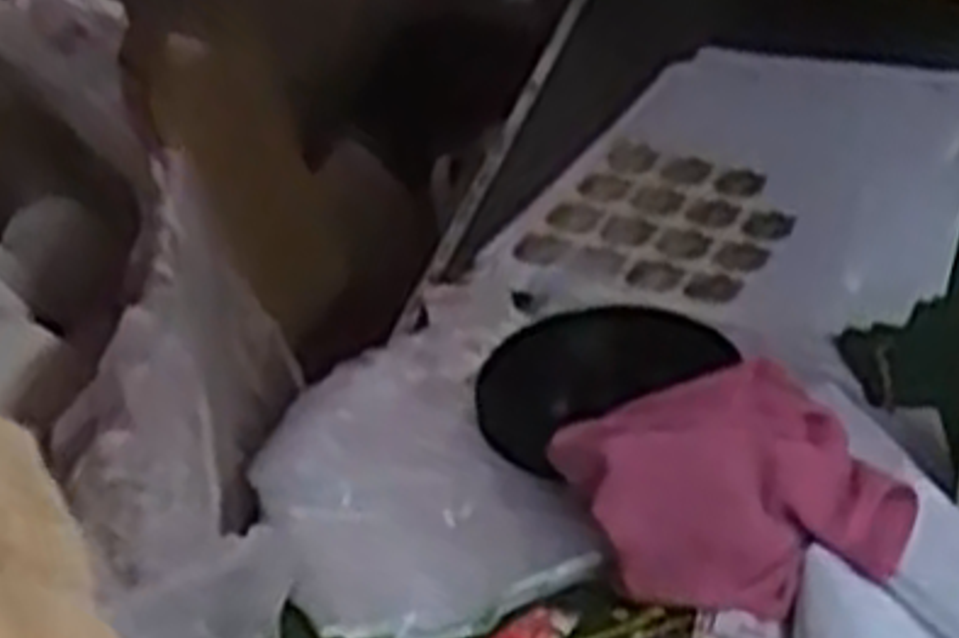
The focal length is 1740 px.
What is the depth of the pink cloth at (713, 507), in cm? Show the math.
Edges: (629, 595), (907, 483)
True span ≈ 14.2 cm
Span in pixels = √((907 − 629)² + (595 − 483)²) = 300 px
Depth = focal length × true span ÷ span in pixels = 1740 × 14.2 ÷ 300 = 82.4 cm
